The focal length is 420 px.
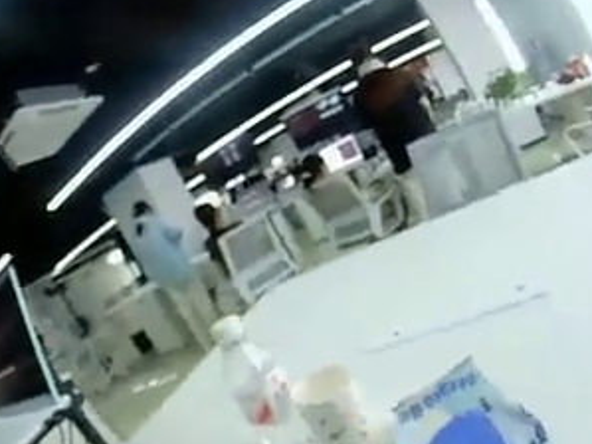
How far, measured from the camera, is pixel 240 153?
392.7 centimetres

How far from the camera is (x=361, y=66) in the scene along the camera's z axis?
9.580ft

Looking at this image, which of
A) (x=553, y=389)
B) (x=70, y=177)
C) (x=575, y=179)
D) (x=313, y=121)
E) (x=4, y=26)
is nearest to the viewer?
(x=553, y=389)

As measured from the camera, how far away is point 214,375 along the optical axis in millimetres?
800

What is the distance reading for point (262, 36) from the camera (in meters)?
4.857

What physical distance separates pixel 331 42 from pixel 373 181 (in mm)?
3051

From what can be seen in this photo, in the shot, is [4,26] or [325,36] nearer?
[4,26]

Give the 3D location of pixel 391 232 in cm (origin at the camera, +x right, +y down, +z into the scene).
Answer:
(71.4, 6.5, 310.0)

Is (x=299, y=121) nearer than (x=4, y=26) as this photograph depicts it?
No

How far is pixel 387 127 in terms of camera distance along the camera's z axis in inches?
109.52

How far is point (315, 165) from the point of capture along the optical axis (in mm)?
3161

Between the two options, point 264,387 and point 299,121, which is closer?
point 264,387

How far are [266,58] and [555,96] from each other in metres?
3.786

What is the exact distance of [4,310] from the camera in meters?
0.599

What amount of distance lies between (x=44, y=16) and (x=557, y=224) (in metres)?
3.040

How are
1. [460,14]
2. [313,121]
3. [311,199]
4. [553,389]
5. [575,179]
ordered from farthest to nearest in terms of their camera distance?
[460,14] > [313,121] > [311,199] > [575,179] > [553,389]

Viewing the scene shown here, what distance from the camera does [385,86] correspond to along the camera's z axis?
2712 mm

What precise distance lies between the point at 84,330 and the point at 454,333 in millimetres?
5080

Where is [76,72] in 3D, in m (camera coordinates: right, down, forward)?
(-1.810, -1.389, 3.118)

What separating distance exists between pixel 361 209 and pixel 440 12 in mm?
4096

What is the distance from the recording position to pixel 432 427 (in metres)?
0.346

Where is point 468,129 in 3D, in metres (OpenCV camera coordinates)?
(0.720, -0.406, 1.626)

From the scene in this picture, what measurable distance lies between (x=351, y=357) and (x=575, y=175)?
710 mm
